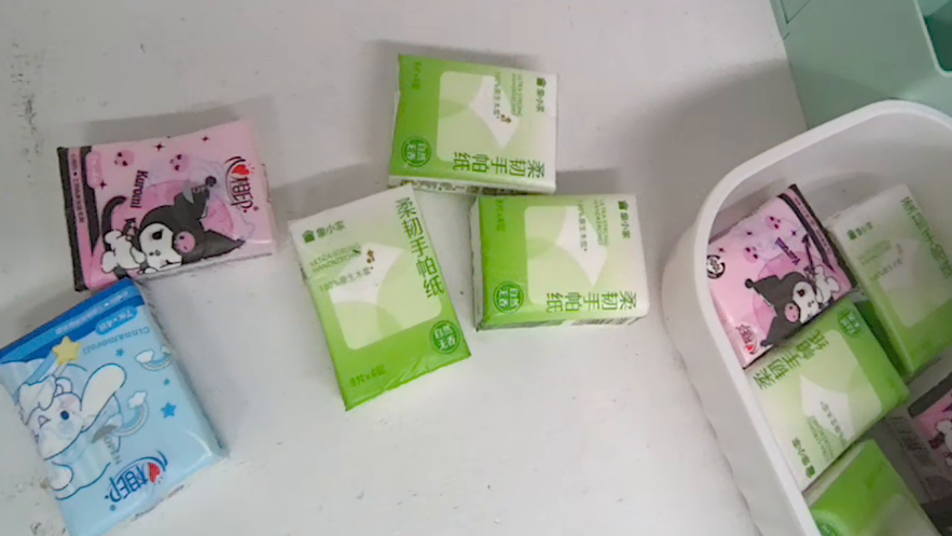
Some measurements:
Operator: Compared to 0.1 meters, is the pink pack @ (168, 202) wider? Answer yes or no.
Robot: No
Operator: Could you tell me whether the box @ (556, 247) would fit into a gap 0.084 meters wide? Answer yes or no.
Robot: Yes
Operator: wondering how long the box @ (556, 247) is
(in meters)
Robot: 0.074 meters
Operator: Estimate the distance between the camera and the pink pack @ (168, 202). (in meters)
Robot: 0.283 meters
